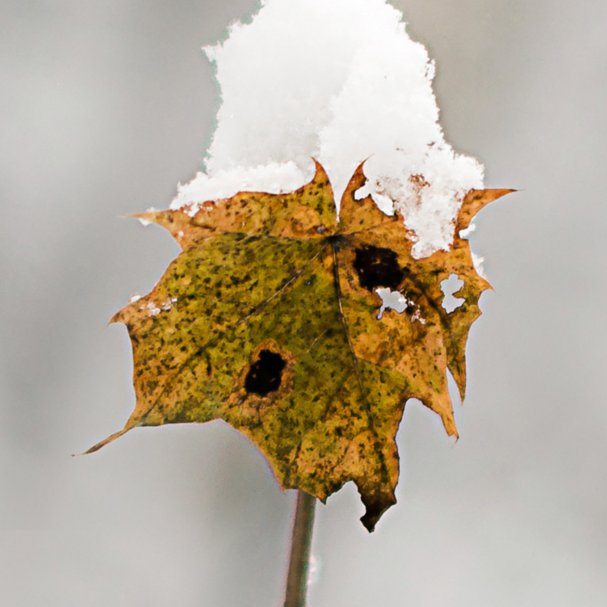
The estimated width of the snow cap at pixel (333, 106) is 53 mm.
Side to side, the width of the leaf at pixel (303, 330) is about 61 mm.
